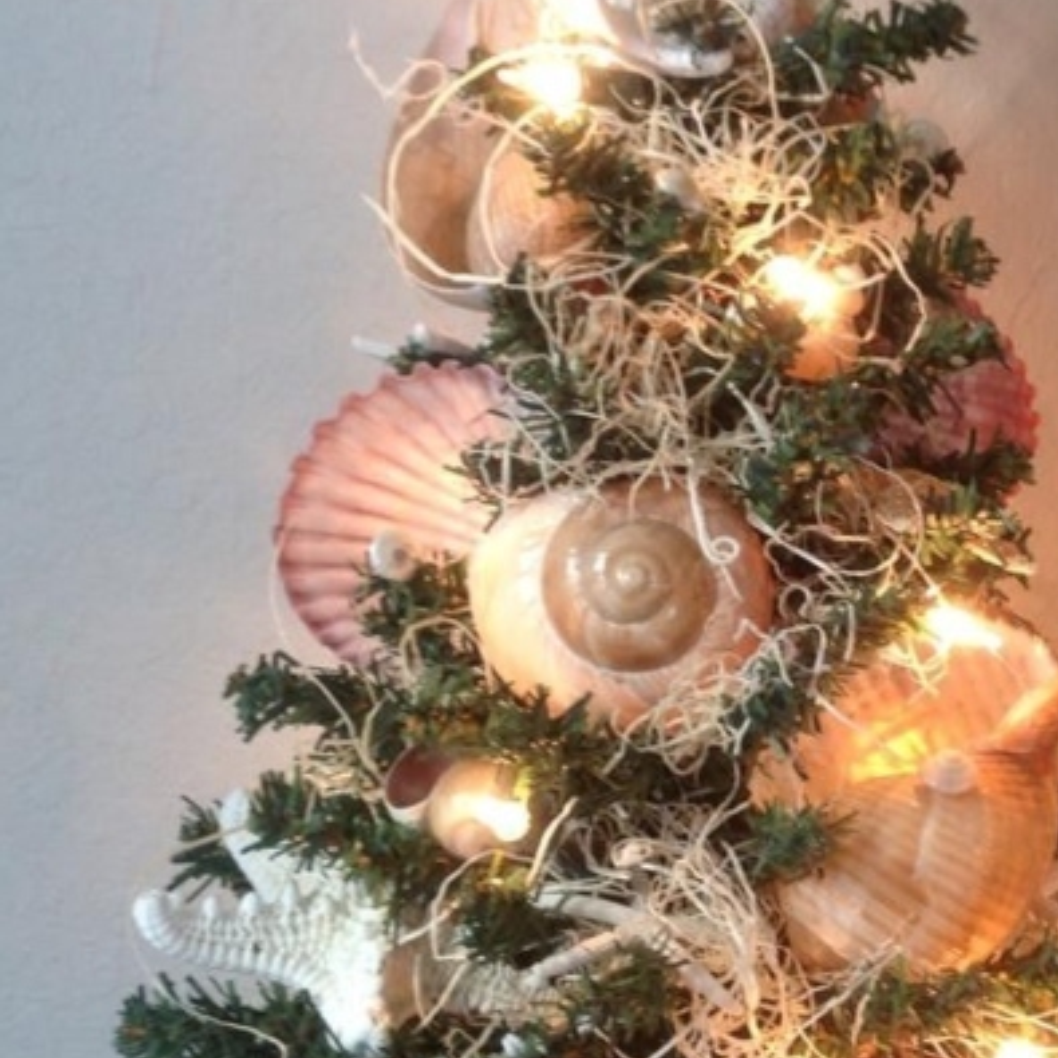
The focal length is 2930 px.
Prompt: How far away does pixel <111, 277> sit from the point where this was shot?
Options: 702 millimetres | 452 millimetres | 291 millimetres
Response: 702 millimetres

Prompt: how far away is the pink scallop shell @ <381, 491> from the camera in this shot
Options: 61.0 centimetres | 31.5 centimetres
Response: 61.0 centimetres

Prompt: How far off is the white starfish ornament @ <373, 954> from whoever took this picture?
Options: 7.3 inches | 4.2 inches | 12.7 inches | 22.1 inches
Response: 22.1 inches

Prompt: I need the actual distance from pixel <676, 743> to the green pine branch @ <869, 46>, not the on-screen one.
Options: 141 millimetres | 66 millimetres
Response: 141 millimetres

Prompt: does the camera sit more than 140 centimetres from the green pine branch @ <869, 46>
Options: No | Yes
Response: No

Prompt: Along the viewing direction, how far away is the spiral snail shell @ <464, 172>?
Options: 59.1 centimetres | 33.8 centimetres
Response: 59.1 centimetres

